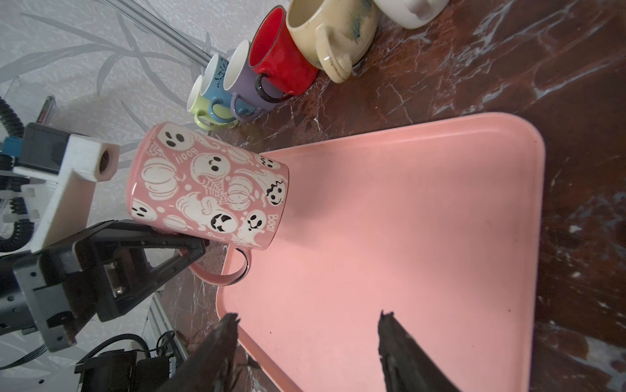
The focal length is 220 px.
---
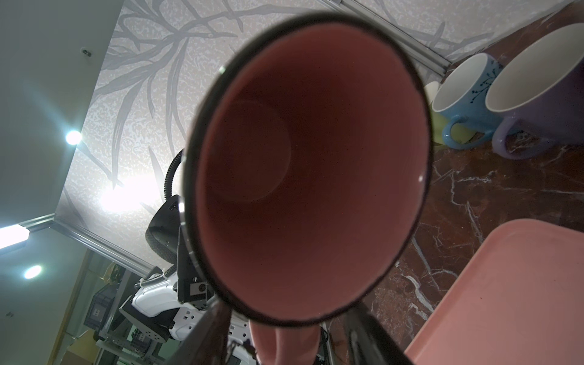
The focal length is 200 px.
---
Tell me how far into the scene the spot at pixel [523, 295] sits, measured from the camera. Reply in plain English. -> The range from the camera to the spot at pixel [523, 295] is 21 cm.
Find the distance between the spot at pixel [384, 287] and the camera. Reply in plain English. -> Measured from the camera, the spot at pixel [384, 287] is 40 cm away.
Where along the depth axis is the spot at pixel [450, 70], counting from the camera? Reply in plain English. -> From where the picture was taken, the spot at pixel [450, 70] is about 54 cm away.
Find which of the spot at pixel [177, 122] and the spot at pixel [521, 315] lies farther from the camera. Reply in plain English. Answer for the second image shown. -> In terms of distance to the camera, between the spot at pixel [177, 122] and the spot at pixel [521, 315] the larger belongs to the spot at pixel [177, 122].
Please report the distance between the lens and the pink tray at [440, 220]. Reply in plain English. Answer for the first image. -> The photo places the pink tray at [440, 220] at a depth of 18 cm.
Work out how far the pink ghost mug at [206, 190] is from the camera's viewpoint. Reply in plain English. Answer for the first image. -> Measured from the camera, the pink ghost mug at [206, 190] is 17 cm away.
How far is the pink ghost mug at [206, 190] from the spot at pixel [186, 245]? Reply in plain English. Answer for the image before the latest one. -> The Euclidean distance from the pink ghost mug at [206, 190] to the spot at pixel [186, 245] measures 7 cm.
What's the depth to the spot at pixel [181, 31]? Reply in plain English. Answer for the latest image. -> The depth of the spot at pixel [181, 31] is 63 cm.
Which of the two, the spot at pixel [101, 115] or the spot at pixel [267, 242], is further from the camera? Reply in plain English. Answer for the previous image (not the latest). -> In terms of distance to the camera, between the spot at pixel [101, 115] and the spot at pixel [267, 242] the larger belongs to the spot at pixel [101, 115].
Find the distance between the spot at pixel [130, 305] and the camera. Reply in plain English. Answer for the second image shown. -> The camera is separated from the spot at pixel [130, 305] by 39 cm.
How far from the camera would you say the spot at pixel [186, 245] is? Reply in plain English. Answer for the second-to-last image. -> Looking through the camera, the spot at pixel [186, 245] is about 21 cm away.
